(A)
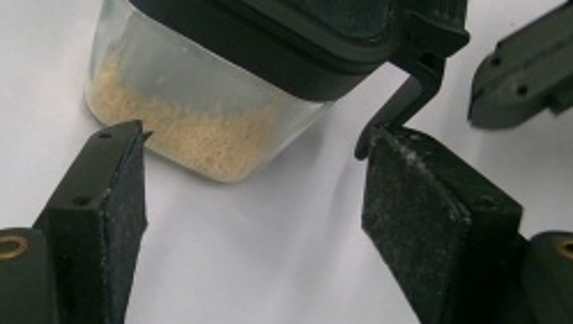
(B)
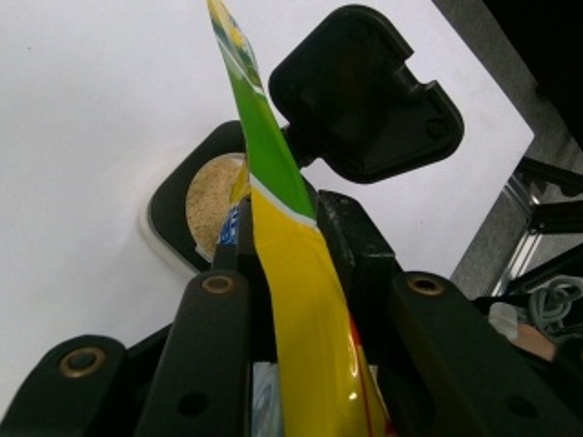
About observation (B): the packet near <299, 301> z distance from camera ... 79 millimetres
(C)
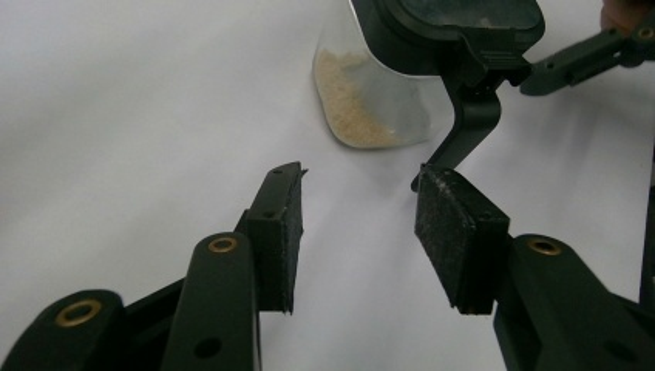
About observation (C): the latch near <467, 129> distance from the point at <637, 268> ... 181 millimetres
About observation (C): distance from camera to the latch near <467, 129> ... 131 millimetres
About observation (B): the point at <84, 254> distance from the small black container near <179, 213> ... 94 millimetres
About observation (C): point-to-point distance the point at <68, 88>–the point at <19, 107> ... 22 millimetres
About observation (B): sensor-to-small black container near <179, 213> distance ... 182 millimetres
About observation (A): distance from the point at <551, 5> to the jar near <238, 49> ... 292 millimetres
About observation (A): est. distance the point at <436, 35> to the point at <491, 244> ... 92 millimetres
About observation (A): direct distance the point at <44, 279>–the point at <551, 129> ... 290 millimetres
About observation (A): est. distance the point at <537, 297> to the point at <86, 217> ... 62 millimetres
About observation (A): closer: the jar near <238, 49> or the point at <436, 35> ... the jar near <238, 49>
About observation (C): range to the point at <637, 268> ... 213 millimetres
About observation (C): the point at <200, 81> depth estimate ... 186 millimetres
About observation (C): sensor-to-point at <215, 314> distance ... 54 millimetres
